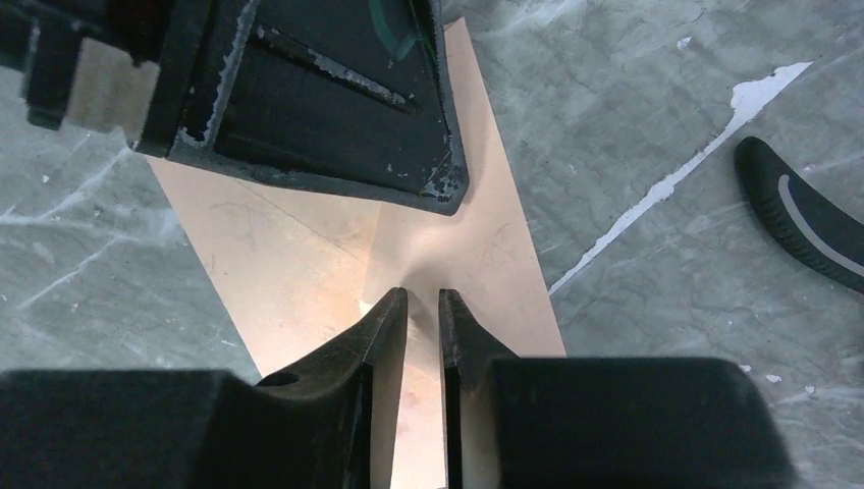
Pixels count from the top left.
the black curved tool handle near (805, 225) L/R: right
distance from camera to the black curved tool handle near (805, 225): 125 mm
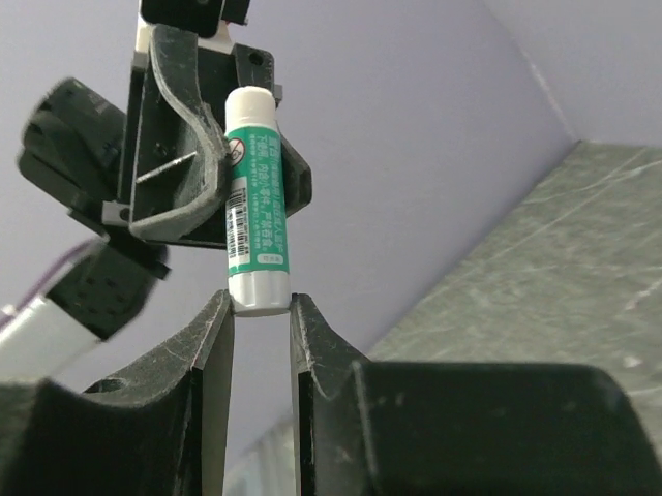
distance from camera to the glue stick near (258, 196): 139 mm
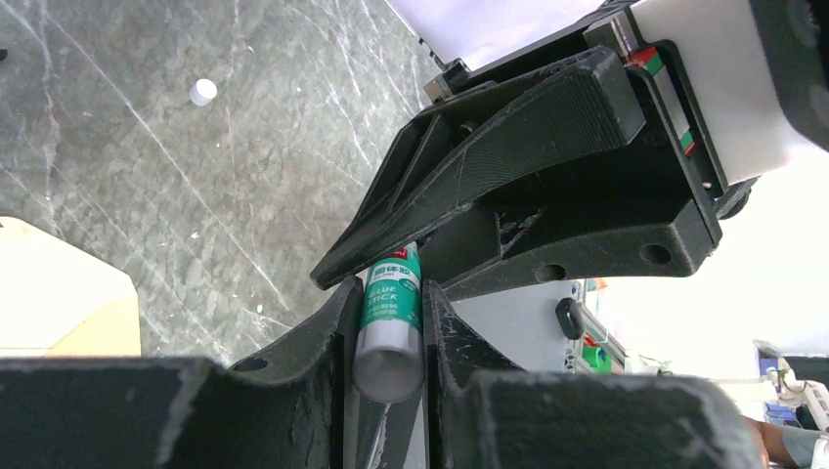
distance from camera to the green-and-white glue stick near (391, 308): 119 mm
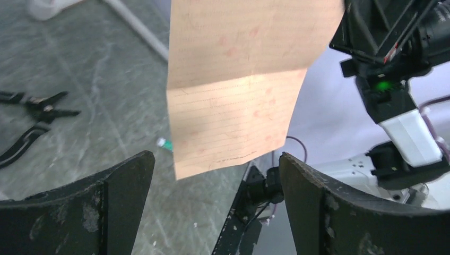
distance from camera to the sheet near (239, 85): 192 mm
